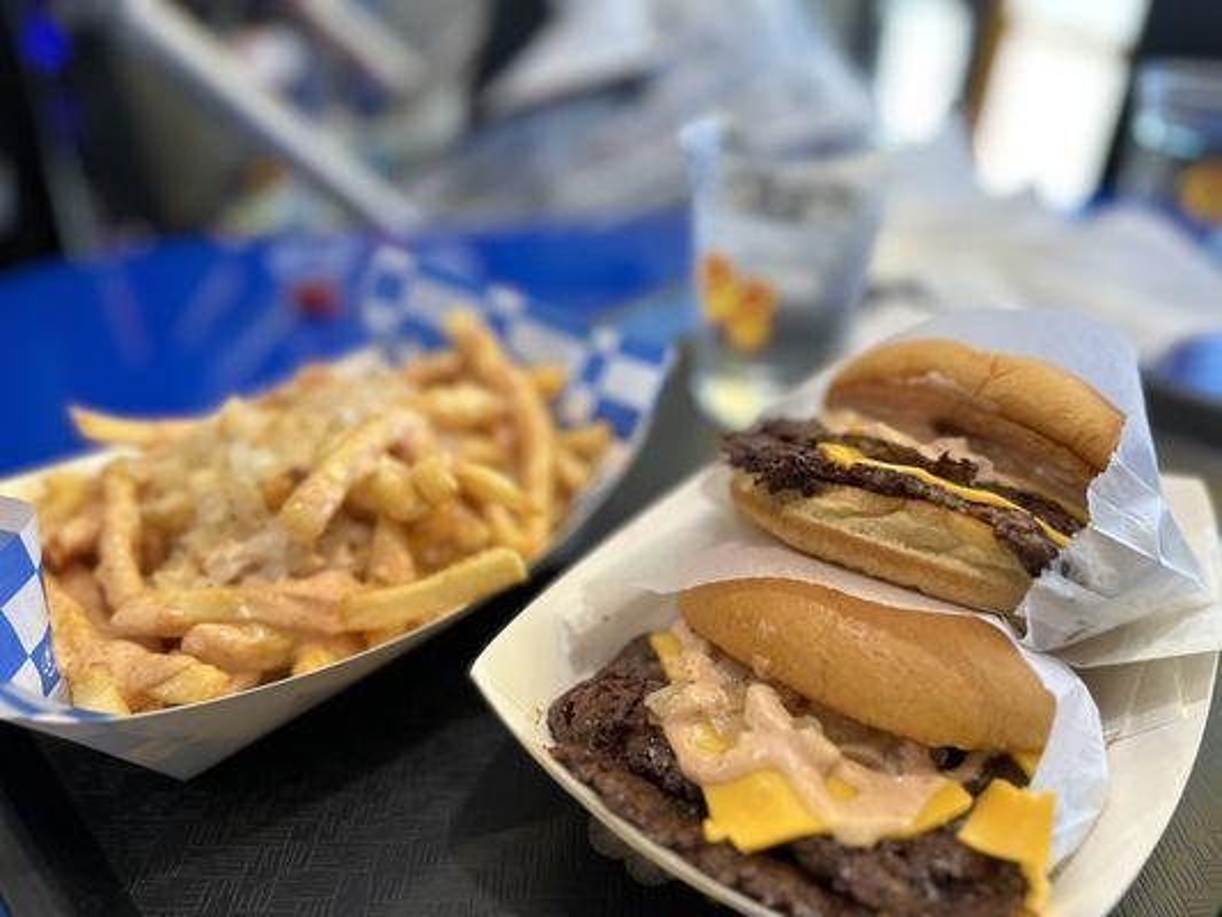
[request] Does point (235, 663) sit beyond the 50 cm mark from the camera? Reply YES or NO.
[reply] NO
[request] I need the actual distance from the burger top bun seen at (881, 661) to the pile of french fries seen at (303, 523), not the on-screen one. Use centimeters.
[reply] 16.4 cm
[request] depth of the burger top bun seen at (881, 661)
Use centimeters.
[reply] 32.4 cm
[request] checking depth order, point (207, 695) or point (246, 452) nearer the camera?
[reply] point (207, 695)
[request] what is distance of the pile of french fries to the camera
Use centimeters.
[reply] 37.4 cm
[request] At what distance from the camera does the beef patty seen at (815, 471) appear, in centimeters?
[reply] 34.9 cm
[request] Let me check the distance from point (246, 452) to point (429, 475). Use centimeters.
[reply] 6.6 cm
